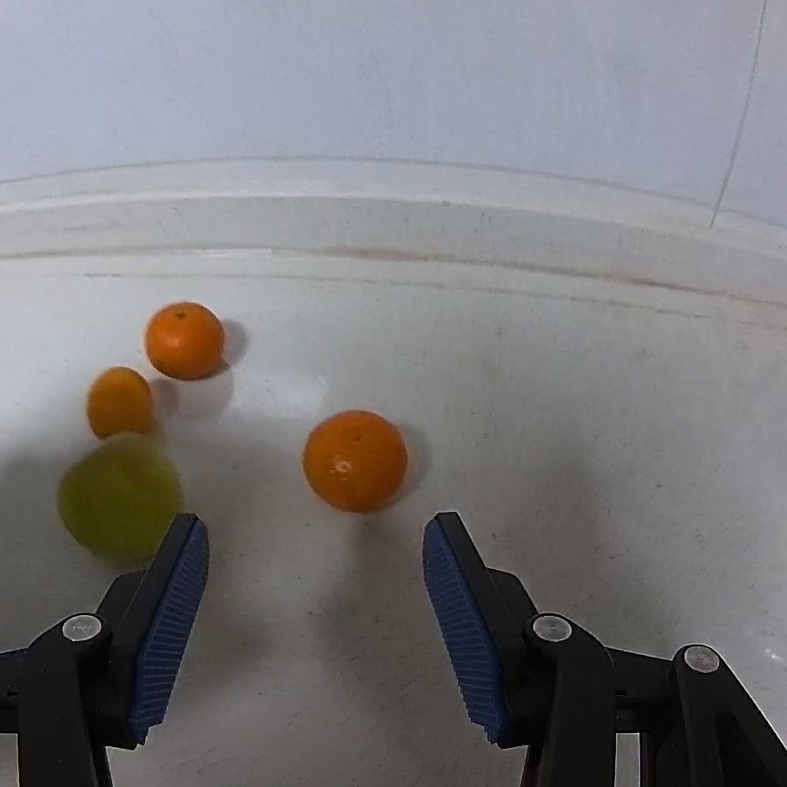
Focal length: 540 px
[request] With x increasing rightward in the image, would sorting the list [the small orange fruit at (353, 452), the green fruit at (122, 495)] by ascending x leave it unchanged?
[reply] no
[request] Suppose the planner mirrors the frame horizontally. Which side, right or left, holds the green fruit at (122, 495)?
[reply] right
